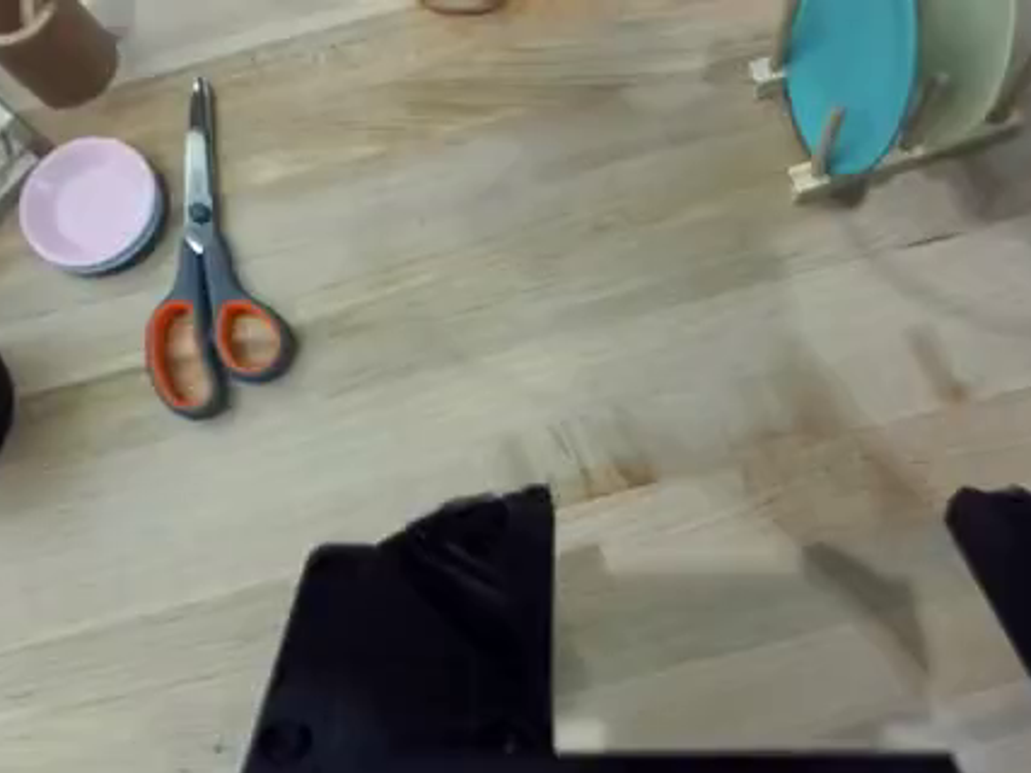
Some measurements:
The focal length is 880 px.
Determine whether the pink dish is narrower than 0.1m. Answer yes or no.
Answer:
yes
Give me the range from the camera to the cream plate. Answer in m. Reply in plain English.
Answer:
Around 0.411m.
Estimate how far from the lens the pink dish is. Answer in m. Reply in plain English.
Answer:
Its depth is about 0.507m.
Estimate the true distance between the cream plate at [964, 61] and the pink dish at [90, 204]. Answer in m. Reply in plain English.
Answer:
approx 0.471m
